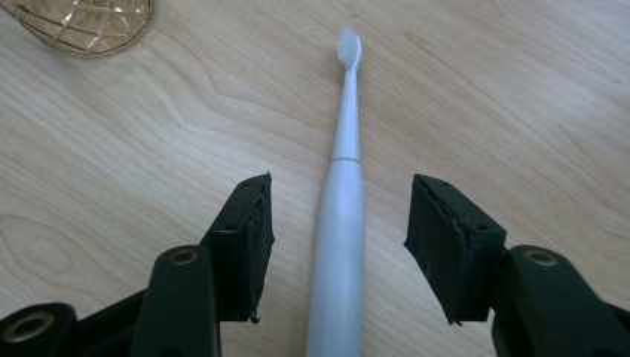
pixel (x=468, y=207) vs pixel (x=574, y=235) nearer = pixel (x=468, y=207)
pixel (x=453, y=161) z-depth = 19.3 cm
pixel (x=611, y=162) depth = 20.4 cm
